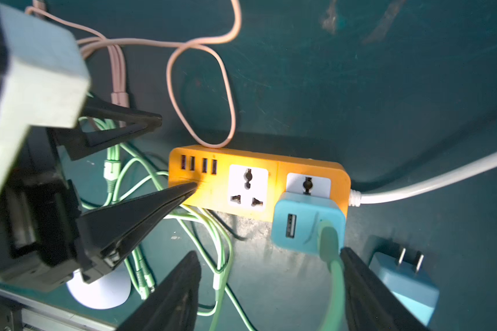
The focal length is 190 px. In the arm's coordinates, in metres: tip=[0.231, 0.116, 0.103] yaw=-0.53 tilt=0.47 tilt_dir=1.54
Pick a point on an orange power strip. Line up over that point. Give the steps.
Orange power strip: at (220, 186)
Going straight down, the gripper lands at: (274, 242)
Offset right in the picture ≈ -0.057 m
Offset up in the picture ≈ 0.020 m
Picture right, in the arm's axes = (cos(yaw), sin(yaw)) = (cos(-0.53), sin(-0.53)) = (0.863, -0.506)
Picture up, in the arm's axes = (-sin(yaw), cos(yaw)) = (0.506, 0.863)
Move = offset right × picture right + offset up × picture up = -0.057 × (0.863, -0.506) + 0.020 × (0.506, 0.863) = (-0.039, 0.046) m
New position = tip + move = (0.231, 0.116) + (-0.039, 0.046) = (0.192, 0.162) m
Distance to move = √((-0.039)² + 0.046²) = 0.060 m
Already lined up (within 0.02 m)? 0.060 ≥ 0.02, so no
